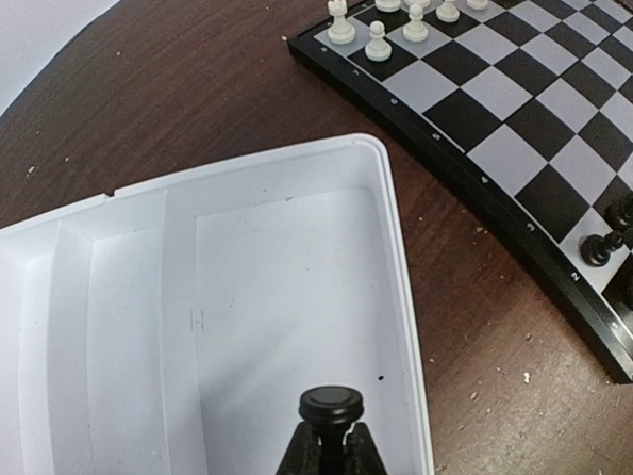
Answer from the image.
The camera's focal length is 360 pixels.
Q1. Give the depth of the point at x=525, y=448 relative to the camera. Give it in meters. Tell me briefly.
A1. The camera is separated from the point at x=525, y=448 by 0.125 m.

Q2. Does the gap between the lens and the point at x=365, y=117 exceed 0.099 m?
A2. yes

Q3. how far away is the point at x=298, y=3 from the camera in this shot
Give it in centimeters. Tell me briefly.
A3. In this image, the depth of the point at x=298, y=3 is roughly 25.8 cm.

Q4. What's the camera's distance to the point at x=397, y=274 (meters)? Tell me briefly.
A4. Measured from the camera, the point at x=397, y=274 is 0.127 m away.

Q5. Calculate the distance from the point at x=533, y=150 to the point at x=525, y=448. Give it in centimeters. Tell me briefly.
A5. Between the point at x=533, y=150 and the point at x=525, y=448, the distance is 14.7 cm.

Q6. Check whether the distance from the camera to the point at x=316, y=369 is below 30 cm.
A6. yes

